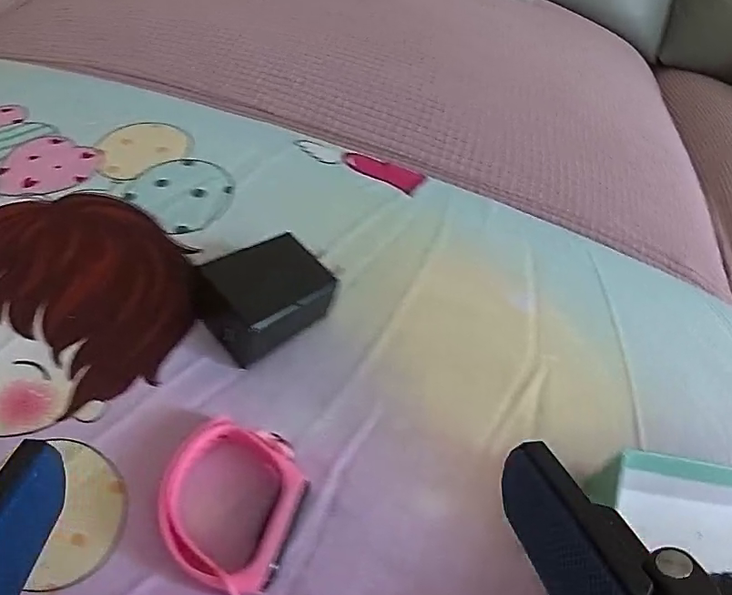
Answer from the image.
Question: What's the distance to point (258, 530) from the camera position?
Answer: Measured from the camera, point (258, 530) is 19.0 cm away.

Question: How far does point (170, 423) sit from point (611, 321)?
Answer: Measured point to point, point (611, 321) and point (170, 423) are 23.2 cm apart.

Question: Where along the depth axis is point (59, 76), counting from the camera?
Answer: Looking through the camera, point (59, 76) is about 36.0 cm away.

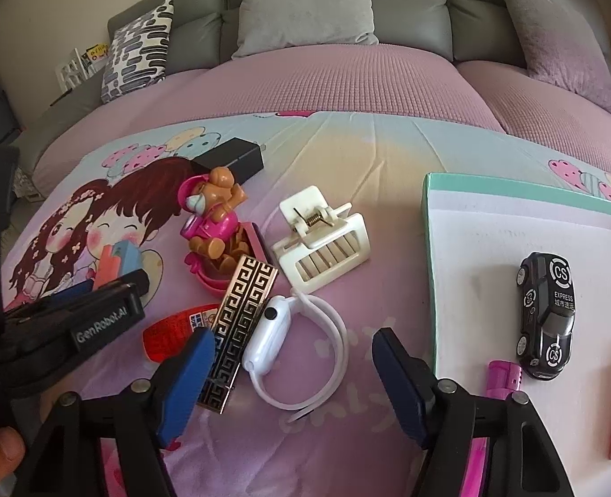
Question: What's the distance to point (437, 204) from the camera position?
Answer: Measured from the camera, point (437, 204) is 17.0 cm away.

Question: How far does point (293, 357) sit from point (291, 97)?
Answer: Measured point to point, point (291, 97) and point (293, 357) are 36.4 cm apart.

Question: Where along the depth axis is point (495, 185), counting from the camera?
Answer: Looking through the camera, point (495, 185) is about 14.9 cm away.

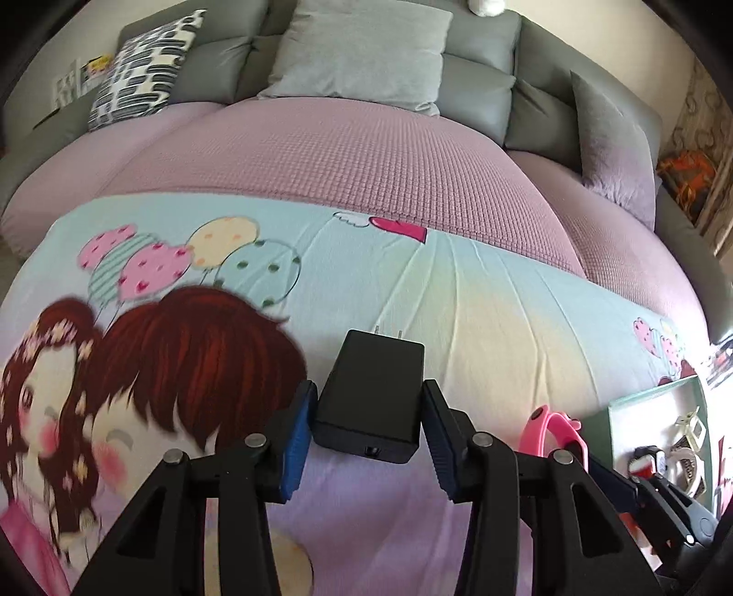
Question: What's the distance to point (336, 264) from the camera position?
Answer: Measured from the camera, point (336, 264) is 19.3 cm away.

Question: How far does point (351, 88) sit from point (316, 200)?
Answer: Measured point to point, point (316, 200) and point (351, 88) are 41.3 cm apart.

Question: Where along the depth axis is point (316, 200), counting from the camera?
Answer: Looking through the camera, point (316, 200) is about 25.8 cm away.

